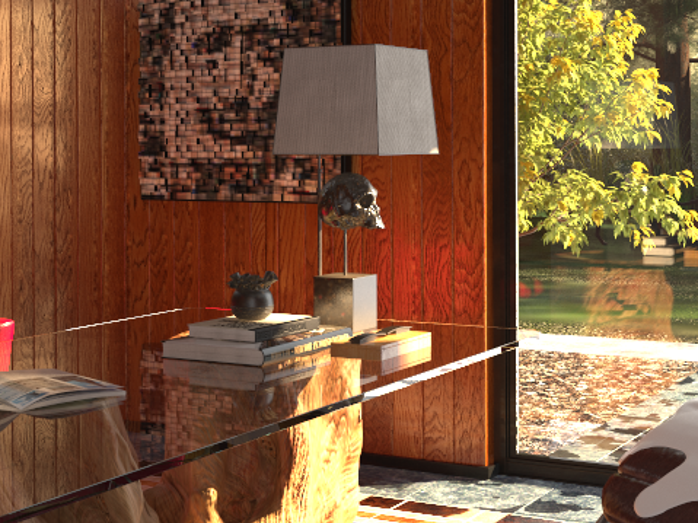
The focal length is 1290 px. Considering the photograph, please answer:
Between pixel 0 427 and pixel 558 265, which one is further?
pixel 558 265

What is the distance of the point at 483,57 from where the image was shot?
424 centimetres

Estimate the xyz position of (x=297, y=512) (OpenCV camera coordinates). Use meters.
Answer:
(-0.11, 0.58, 3.10)

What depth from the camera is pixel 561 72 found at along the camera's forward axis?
4.19 meters

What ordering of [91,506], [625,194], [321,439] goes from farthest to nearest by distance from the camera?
1. [625,194]
2. [321,439]
3. [91,506]

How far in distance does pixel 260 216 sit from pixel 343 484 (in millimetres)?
1614

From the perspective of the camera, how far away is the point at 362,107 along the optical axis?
3186 millimetres

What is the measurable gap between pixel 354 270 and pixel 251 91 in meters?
0.75

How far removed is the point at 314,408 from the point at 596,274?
197 centimetres

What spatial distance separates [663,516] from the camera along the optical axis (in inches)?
101

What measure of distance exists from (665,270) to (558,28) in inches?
34.1

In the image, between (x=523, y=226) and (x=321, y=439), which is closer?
(x=321, y=439)

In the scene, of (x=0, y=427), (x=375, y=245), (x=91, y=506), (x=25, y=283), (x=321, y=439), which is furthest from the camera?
(x=25, y=283)

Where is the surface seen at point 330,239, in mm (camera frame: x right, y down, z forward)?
(-65, -79, 4620)

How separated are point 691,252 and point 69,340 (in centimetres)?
191

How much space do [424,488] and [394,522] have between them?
39cm

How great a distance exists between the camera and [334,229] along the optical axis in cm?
461

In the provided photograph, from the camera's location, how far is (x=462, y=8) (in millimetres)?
4267

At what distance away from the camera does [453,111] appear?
14.2ft

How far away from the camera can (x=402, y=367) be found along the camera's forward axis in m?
2.83

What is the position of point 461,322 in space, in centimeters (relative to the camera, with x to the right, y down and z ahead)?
(38, 21, 437)

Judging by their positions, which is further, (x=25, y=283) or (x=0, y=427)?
(x=25, y=283)

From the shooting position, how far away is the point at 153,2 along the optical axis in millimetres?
4866
